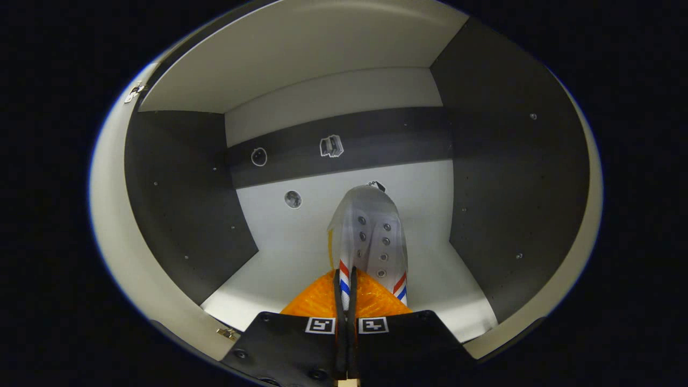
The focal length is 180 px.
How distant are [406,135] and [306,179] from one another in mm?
219

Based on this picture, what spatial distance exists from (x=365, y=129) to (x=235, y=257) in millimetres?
436

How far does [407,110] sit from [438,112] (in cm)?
6.6

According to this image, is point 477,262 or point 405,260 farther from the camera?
point 477,262

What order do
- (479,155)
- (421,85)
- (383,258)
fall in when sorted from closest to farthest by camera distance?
(383,258), (479,155), (421,85)

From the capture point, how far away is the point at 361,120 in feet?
0.952

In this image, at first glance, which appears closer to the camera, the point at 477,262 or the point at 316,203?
the point at 477,262

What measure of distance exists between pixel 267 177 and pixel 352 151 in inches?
7.63

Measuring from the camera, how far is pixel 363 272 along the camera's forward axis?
0.126m

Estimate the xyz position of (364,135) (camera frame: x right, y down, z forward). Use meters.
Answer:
(0.037, -0.131, 0.299)

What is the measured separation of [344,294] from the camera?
0.100 meters

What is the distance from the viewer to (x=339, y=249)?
0.137 metres

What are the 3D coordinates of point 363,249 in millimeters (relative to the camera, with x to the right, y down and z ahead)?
(17, 51, 143)

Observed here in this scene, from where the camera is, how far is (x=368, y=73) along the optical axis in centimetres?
25.5

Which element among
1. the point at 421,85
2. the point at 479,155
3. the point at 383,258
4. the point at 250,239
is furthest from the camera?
the point at 250,239

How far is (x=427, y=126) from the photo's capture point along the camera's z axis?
0.271 metres

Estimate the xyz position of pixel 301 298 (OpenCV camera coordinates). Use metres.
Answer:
(-0.028, 0.074, 0.091)

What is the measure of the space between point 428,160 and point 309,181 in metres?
0.238

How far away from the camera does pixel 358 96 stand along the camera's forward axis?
27.5cm

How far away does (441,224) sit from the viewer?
32.6 cm

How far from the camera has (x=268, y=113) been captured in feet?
0.996

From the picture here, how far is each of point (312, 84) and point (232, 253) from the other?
1.533 ft
